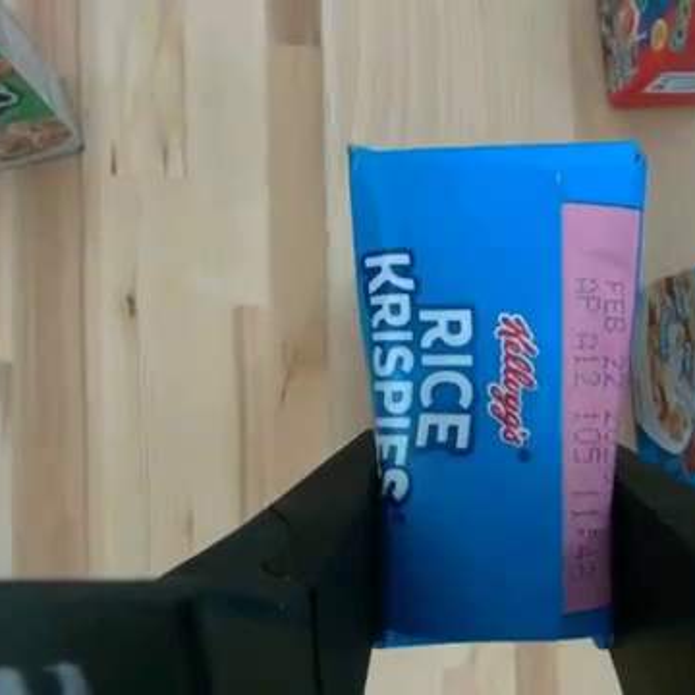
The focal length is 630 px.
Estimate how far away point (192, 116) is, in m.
0.342
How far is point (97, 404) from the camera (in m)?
0.327
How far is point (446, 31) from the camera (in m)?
0.216
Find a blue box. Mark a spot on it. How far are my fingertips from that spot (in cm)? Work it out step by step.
Where the fingertips would meet: pixel (482, 458), depth ≈ 10.9 cm
Blue box: pixel (497, 228), depth ≈ 8.1 cm
Ahead = object depth − fingertip depth = 8.1 − 10.9 = -2.8 cm
Right of the fingertips ≈ -0.1 cm
Down from the fingertips ≈ -3.4 cm
Distance = √(ahead² + right² + down²) = √((-2.8)² + (-0.1)² + (-3.4)²) = 4.4 cm
